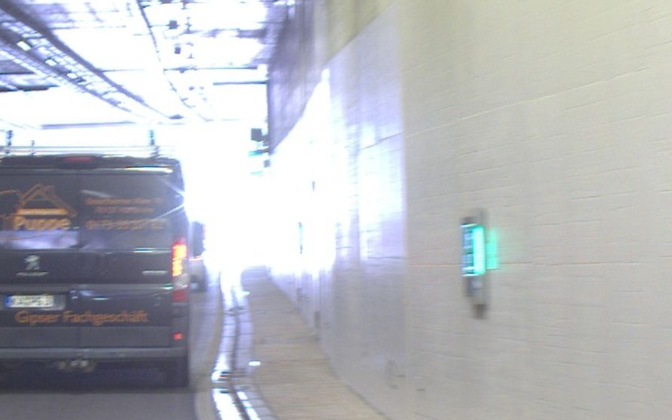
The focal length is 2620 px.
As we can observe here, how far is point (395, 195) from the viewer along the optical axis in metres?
20.5

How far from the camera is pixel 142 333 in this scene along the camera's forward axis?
23069mm

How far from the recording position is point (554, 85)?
14.1 meters

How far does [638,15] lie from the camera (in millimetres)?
12476

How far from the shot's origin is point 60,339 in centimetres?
2299

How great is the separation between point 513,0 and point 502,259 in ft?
4.92

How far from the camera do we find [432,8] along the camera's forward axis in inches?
703

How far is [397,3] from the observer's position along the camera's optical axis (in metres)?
20.1

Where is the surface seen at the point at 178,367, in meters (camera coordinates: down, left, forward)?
(1.42, 1.43, 23.59)

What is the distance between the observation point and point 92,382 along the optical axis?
24949 millimetres

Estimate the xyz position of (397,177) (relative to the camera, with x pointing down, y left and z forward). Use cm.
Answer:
(-25, -48, 2045)

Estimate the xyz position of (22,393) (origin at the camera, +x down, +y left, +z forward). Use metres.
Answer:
(1.65, 2.83, 23.56)

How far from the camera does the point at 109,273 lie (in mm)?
23056
